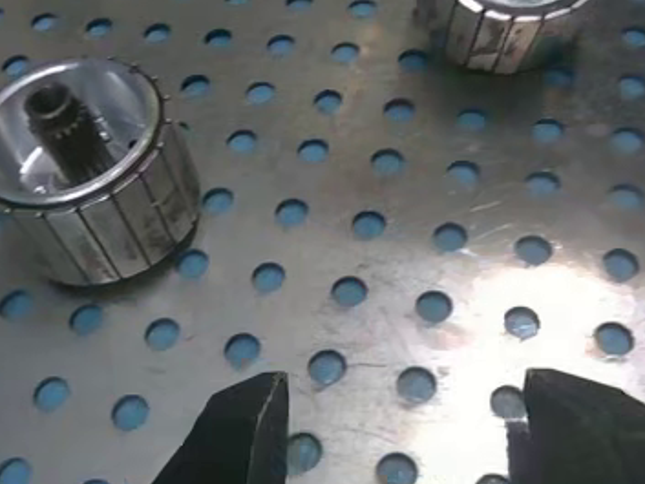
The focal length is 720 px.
depth to the metal roller located at (75, 150) ... 11.7cm
width of the metal roller located at (75, 150) ... 3.0cm
